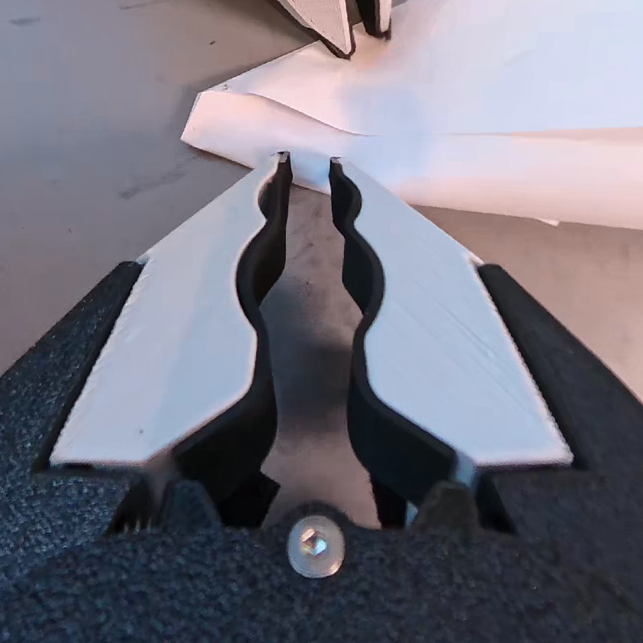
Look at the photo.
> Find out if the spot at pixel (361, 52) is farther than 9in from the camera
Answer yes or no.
no
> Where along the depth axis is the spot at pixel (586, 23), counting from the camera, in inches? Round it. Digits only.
5
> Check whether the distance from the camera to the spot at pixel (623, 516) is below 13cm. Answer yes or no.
yes
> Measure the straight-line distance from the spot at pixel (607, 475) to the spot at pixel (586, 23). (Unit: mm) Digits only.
129
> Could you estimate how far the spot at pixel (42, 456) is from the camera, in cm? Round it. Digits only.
7
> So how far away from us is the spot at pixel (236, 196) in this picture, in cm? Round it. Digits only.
11
